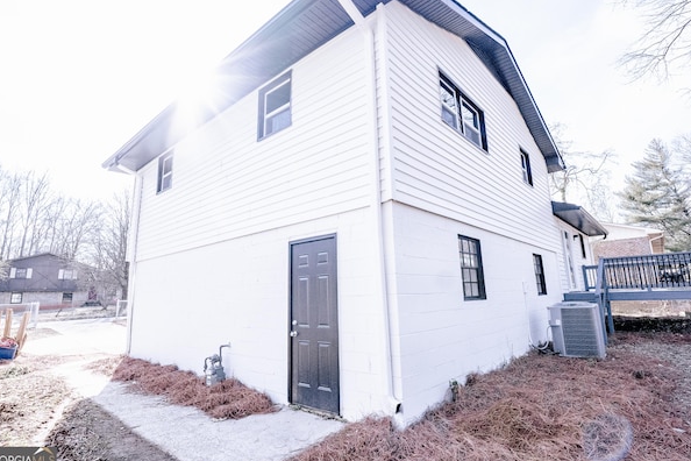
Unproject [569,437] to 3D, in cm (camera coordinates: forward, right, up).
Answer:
(295, 199, -182)

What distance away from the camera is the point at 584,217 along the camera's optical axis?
10916 mm

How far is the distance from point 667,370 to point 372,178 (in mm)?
5813

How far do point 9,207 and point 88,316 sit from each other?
48.8 ft

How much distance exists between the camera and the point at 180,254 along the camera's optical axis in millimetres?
7500

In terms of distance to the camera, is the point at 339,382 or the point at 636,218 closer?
the point at 339,382

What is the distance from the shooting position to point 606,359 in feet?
20.0

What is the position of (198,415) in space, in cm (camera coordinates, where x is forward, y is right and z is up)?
(447, -190, -239)

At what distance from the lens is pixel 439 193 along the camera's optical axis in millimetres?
4828

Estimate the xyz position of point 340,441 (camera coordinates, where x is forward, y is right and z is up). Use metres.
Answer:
(3.19, -0.04, -1.98)

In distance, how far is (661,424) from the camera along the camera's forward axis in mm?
3217

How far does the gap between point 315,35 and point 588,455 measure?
5.75 metres

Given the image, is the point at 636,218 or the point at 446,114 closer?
the point at 446,114

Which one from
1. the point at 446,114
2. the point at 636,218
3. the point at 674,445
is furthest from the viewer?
the point at 636,218

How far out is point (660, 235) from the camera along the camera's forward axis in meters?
19.3

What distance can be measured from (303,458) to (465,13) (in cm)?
706

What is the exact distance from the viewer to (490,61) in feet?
26.1

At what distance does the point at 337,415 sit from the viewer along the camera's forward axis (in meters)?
4.01

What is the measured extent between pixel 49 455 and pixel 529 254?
8.79m

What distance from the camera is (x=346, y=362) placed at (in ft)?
13.2

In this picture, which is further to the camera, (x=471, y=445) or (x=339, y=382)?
(x=339, y=382)

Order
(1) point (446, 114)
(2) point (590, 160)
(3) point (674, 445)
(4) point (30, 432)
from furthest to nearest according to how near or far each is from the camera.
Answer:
(2) point (590, 160) > (1) point (446, 114) > (4) point (30, 432) > (3) point (674, 445)

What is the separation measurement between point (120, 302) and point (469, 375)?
982 inches
